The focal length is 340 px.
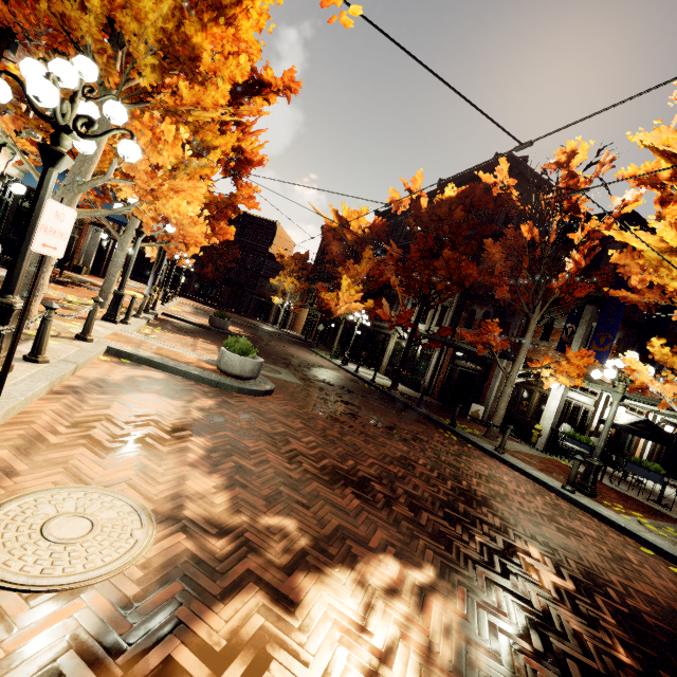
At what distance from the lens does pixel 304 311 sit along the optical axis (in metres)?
45.0

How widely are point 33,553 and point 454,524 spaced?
4303mm

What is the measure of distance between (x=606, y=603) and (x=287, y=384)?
7.67 m

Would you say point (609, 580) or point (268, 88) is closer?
point (609, 580)

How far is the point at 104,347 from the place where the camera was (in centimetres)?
646

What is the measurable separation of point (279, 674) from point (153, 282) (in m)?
22.0

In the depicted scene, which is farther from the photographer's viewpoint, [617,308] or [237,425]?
[617,308]

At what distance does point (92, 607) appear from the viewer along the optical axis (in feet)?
6.08

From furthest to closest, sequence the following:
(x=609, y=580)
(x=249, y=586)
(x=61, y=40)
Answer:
(x=61, y=40)
(x=609, y=580)
(x=249, y=586)

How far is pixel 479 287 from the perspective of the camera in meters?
18.9

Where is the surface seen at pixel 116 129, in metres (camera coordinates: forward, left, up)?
(3.97, 2.60, 2.45)

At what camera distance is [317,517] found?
11.5ft

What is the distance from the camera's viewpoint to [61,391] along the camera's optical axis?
432cm

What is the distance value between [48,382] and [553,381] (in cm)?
1360

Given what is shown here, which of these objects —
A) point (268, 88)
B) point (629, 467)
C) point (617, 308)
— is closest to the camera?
point (629, 467)

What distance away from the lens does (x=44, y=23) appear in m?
6.30

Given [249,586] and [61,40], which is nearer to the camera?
[249,586]

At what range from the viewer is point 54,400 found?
404 cm

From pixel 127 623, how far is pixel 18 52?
43.2ft

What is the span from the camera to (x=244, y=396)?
706 cm

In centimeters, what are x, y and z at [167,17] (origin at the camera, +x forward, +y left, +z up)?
(529, 267, 501)

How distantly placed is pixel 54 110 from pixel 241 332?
58.0ft

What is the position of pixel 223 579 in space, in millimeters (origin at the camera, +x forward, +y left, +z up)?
(2340, 793, -1663)
